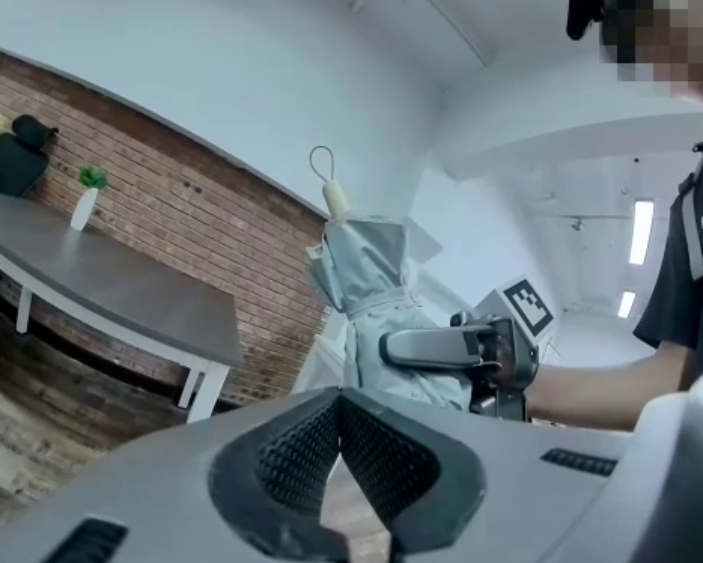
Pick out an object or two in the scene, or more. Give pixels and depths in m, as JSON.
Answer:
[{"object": "umbrella", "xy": [365, 274], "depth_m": 0.193}]

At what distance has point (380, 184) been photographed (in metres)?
1.454

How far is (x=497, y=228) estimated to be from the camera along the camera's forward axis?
2187mm

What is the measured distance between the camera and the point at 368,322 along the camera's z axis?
0.183m

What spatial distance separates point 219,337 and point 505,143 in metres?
1.709

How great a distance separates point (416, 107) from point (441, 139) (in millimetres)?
351

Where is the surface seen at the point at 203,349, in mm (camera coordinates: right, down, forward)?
(-355, 167, 476)

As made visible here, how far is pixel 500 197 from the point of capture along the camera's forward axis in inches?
86.03

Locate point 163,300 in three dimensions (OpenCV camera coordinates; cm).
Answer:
(-60.2, 6.2, 59.8)

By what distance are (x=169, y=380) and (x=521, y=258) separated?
3.736 meters

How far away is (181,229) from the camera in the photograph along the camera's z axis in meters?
1.035

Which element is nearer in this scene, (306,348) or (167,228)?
(167,228)

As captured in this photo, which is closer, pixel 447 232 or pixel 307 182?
pixel 307 182

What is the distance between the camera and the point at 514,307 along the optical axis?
7.01 inches

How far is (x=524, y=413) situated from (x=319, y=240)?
140.0 cm

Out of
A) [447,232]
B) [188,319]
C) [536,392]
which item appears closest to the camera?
[536,392]

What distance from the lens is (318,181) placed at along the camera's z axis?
1.247 metres

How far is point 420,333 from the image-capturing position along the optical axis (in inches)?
6.37
